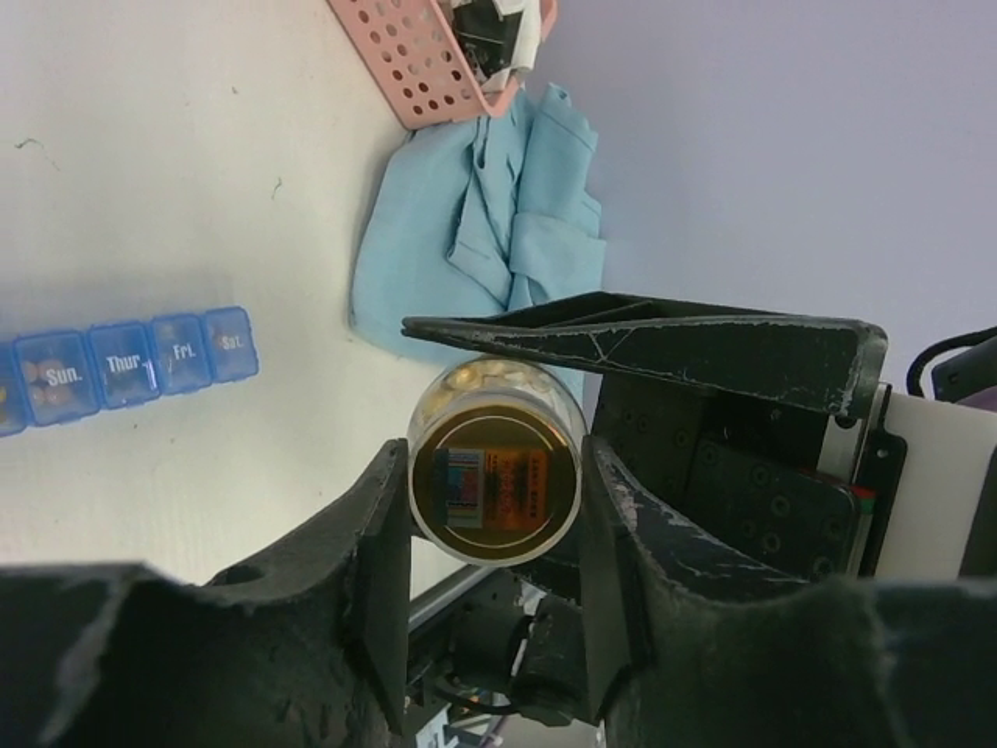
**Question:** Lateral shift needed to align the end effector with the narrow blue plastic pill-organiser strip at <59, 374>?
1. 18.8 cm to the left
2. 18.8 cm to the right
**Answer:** 1

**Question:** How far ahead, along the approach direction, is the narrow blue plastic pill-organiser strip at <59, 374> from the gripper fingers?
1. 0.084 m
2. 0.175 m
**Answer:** 1

